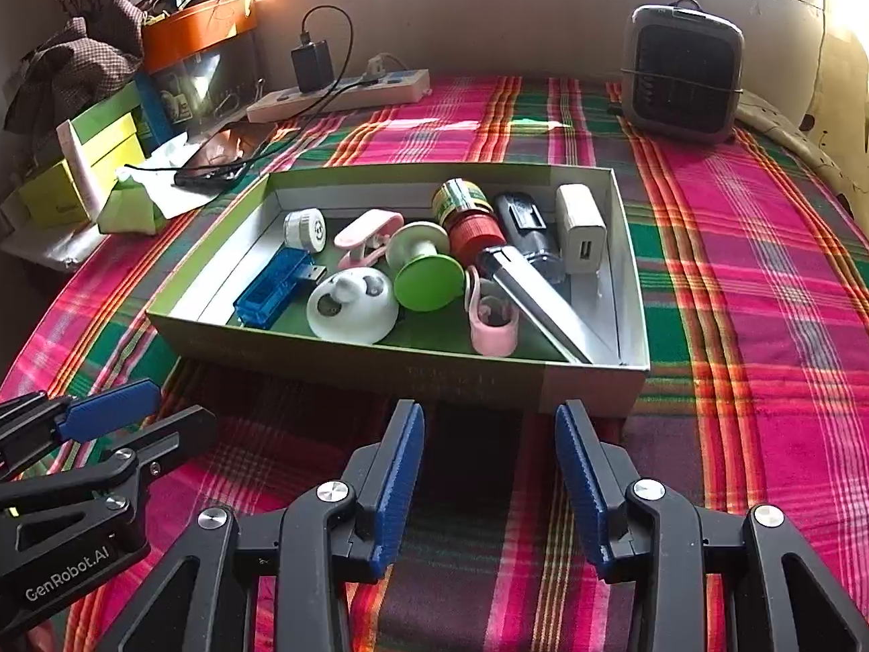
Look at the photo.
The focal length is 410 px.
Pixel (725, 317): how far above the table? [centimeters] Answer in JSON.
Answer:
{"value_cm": 0.0}
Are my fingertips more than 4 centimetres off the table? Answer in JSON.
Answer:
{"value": false}
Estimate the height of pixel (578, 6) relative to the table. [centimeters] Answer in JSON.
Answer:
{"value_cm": 10.6}
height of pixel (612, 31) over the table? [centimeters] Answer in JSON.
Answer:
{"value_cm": 7.3}
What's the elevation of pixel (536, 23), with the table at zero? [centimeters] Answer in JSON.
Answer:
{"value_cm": 7.7}
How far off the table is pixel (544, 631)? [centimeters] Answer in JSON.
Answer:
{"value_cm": 0.0}
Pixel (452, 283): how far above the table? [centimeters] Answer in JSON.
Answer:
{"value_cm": 1.8}
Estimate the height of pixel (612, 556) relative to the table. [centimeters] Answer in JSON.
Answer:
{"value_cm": 6.9}
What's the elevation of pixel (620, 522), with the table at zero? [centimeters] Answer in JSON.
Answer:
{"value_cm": 6.7}
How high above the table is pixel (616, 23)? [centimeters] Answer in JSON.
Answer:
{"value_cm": 8.7}
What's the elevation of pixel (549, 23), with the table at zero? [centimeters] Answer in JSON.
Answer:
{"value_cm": 7.8}
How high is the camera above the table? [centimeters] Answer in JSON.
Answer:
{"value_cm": 14.8}
